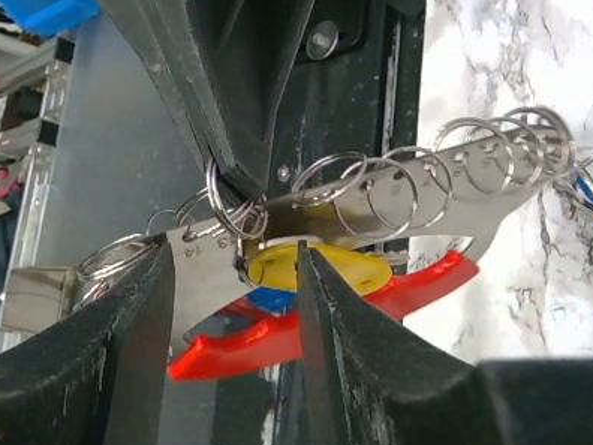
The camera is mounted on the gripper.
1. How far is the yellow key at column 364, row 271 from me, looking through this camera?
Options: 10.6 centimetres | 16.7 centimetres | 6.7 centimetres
16.7 centimetres
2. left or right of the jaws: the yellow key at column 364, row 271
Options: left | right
right
